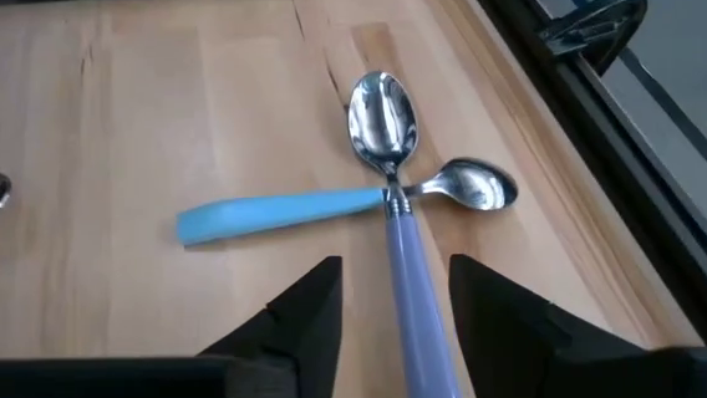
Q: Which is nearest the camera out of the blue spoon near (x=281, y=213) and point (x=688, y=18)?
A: the blue spoon near (x=281, y=213)
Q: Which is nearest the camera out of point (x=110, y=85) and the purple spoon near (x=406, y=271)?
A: the purple spoon near (x=406, y=271)
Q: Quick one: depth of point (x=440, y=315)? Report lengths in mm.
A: 156 mm
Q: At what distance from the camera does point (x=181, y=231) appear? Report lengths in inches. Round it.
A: 6 in
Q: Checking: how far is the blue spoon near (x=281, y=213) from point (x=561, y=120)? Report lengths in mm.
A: 156 mm
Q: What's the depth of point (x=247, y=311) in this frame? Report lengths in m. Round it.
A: 0.16 m
